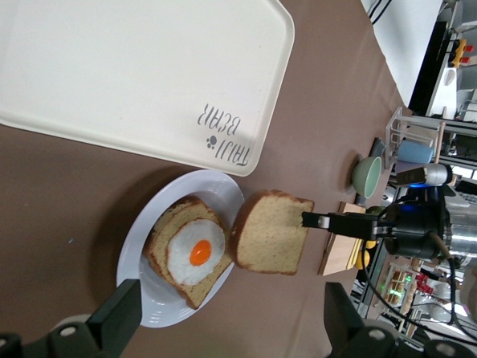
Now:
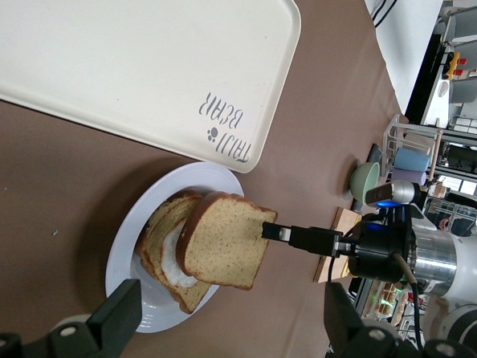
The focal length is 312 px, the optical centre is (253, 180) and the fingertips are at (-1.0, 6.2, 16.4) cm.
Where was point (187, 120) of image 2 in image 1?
[186, 131]
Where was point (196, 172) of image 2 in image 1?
[196, 179]
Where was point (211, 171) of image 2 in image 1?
[211, 177]
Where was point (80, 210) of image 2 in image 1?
[92, 220]
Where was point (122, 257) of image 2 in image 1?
[131, 260]
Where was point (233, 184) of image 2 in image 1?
[232, 188]
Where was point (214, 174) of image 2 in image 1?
[213, 180]
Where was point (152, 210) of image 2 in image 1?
[157, 216]
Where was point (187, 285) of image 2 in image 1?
[192, 283]
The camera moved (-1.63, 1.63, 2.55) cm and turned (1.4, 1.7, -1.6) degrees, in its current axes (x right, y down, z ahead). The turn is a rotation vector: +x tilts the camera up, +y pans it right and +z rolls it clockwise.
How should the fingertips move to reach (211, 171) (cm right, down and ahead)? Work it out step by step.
Match in image 1: (211, 177)
Lens distortion: small, but there's too little parallax to triangulate reliably
Estimated depth ≈ 38.1 cm
Right of the camera = (x − centre x) × depth / focal length = (211 − 253) × 38.1 / 312 = -5.1 cm
Down from the camera = (y − centre y) × depth / focal length = (171 − 180) × 38.1 / 312 = -1.1 cm
From the fingertips = (right, down, depth) − fingertips = (-5.1, -1.1, 38.1) − (-1.0, 6.2, 16.4) = (-4.1, -7.3, 21.7) cm
Between the fingers? no
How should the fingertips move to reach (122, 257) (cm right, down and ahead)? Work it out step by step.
Match in image 1: (131, 260)
Lens distortion: small
With the camera's turn undone = (131, 260) rotated by (-1.4, -1.7, 1.6) degrees = (117, 266)
Parallax in y = 266 − 257 = 9 px, too small to triangulate
Estimated depth ≈ 31.3 cm
Right of the camera = (x − centre x) × depth / focal length = (122 − 253) × 31.3 / 312 = -13.1 cm
Down from the camera = (y − centre y) × depth / focal length = (257 − 180) × 31.3 / 312 = 7.7 cm
From the fingertips = (right, down, depth) − fingertips = (-13.1, 7.7, 31.3) − (-1.0, 6.2, 16.4) = (-12.1, 1.5, 14.9) cm
Between the fingers? no
